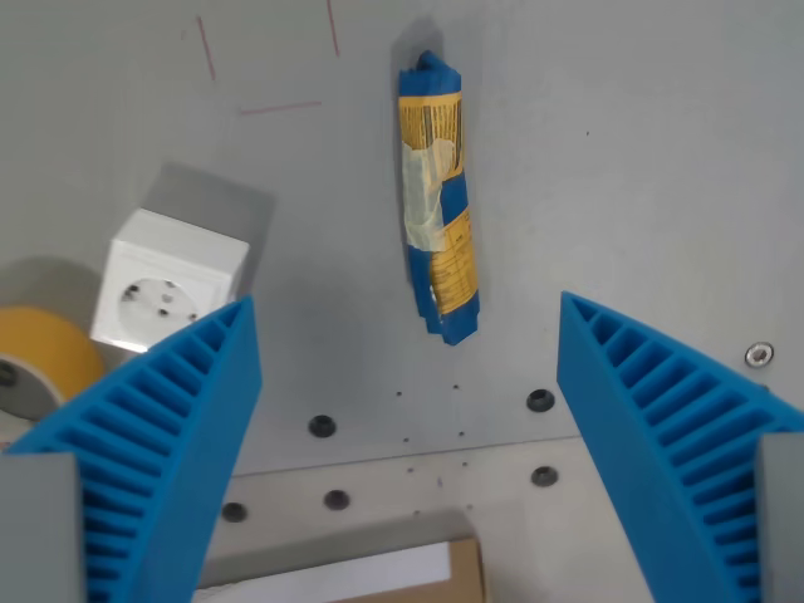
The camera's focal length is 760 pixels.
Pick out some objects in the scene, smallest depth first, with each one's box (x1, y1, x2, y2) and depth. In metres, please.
- white power socket: [92, 210, 249, 352], 0.390 m
- blue yellow wrapped package: [398, 52, 480, 345], 0.408 m
- yellow tape roll: [0, 307, 104, 446], 0.420 m

